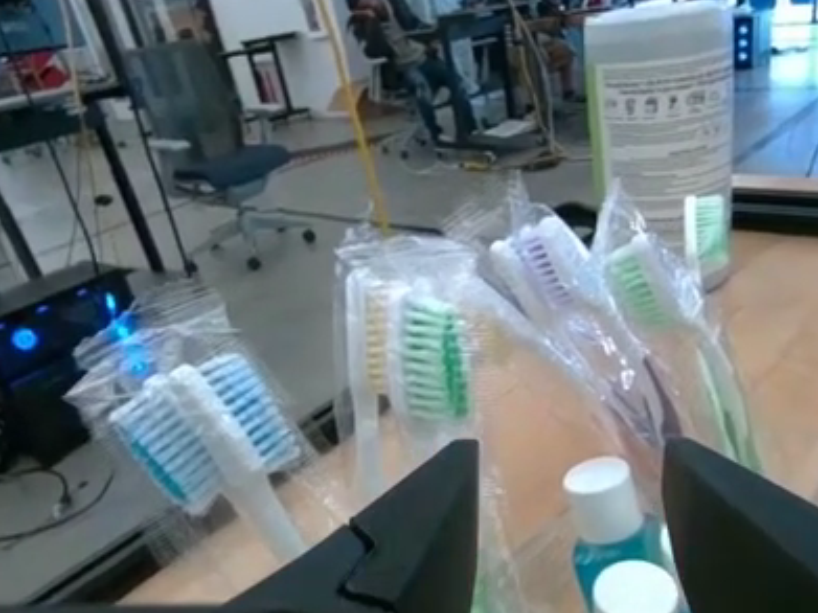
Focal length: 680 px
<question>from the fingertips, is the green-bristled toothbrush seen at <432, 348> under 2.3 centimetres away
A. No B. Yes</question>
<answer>A</answer>
